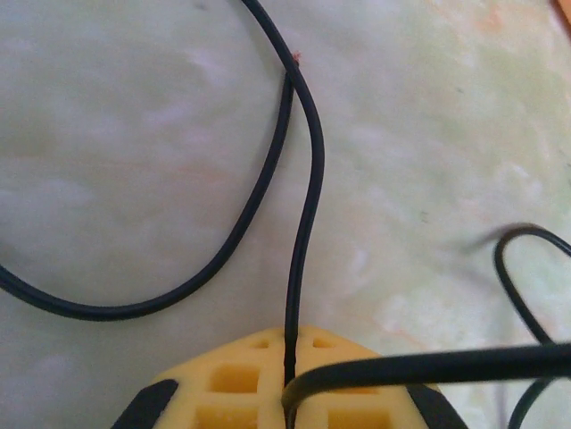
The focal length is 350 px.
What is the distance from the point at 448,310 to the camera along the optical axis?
0.12 metres

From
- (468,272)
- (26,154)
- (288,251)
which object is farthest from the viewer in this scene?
(468,272)

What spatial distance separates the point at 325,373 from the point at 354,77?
0.09 m

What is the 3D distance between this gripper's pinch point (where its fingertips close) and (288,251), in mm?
20

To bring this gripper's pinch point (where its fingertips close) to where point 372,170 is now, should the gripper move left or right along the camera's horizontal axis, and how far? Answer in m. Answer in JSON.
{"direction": "right", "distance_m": 0.026}

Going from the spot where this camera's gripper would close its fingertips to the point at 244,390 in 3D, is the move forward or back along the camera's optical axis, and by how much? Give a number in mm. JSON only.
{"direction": "back", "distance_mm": 22}

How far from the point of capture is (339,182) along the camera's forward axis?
0.339 ft

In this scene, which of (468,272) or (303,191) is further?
(468,272)

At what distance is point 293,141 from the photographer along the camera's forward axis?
99mm

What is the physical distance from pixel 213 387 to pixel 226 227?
3.8cm

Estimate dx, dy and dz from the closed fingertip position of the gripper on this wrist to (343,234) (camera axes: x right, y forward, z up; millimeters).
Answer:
(16, 8, 24)

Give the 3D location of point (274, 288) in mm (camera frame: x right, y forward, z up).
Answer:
(-3, 95, -20)

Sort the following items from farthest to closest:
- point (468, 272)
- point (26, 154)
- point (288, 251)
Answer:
1. point (468, 272)
2. point (288, 251)
3. point (26, 154)

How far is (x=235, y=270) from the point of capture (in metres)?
0.09

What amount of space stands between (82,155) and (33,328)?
1.53 inches

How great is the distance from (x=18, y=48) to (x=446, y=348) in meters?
0.14

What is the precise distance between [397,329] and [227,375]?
0.06 meters

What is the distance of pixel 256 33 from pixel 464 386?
129 millimetres

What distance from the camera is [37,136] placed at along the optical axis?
0.252 feet

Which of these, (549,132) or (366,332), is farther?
(549,132)

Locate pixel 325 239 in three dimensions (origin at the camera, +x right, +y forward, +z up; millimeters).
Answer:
(11, 101, -7)

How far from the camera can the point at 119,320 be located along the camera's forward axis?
0.263 feet

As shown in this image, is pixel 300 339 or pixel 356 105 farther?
pixel 356 105

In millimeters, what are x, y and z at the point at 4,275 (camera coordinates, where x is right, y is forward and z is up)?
(-58, 72, -13)

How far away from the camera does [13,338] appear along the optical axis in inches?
2.89

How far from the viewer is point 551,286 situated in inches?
5.31

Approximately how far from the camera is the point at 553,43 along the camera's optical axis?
142mm
